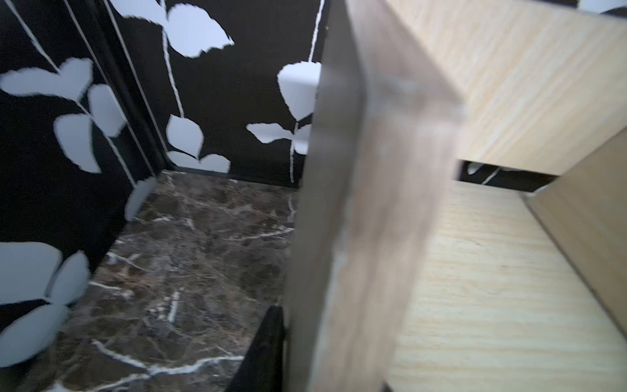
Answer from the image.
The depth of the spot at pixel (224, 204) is 44.6 cm.
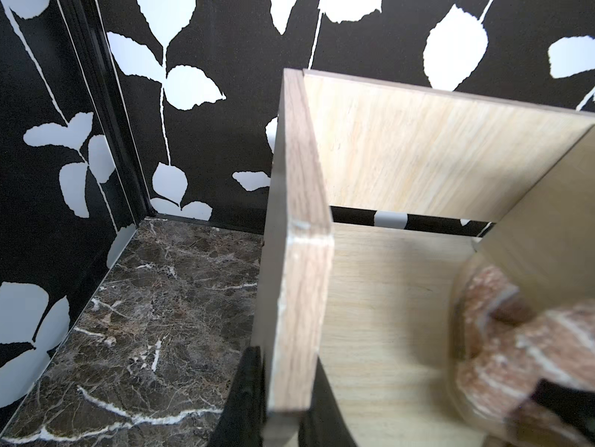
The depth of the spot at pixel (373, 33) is 31.9 cm.
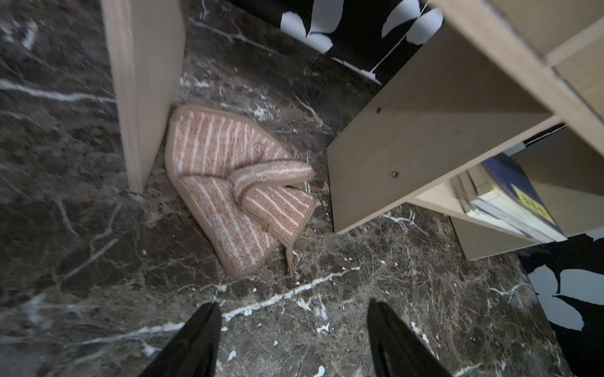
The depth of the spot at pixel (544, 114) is 15.1 cm.
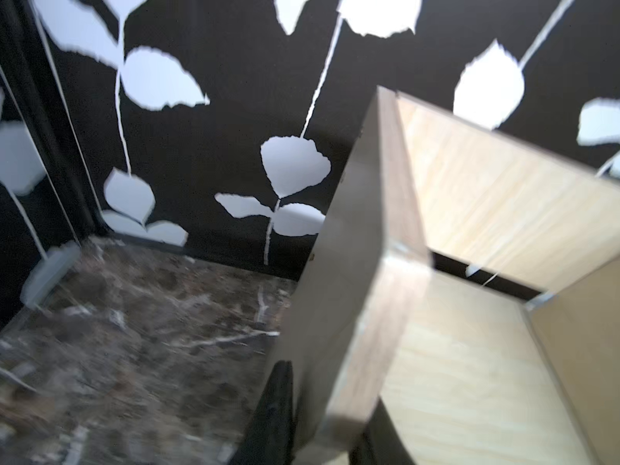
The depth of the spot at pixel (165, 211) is 42.5 cm.
